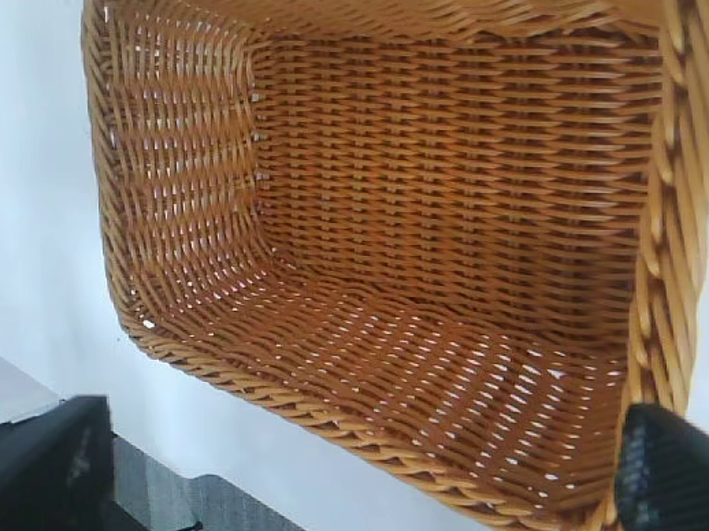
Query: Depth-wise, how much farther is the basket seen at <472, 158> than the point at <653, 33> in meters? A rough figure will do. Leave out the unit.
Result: 0.06
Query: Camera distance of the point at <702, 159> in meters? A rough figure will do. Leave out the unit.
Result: 0.16
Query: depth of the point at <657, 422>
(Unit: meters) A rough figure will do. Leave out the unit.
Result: 0.11
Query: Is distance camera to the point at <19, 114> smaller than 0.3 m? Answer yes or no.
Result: no
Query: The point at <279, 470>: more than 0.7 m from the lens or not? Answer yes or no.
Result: no
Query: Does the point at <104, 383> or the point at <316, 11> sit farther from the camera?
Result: point at <104, 383>
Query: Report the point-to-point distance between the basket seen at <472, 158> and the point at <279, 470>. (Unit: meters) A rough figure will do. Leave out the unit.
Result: 0.24
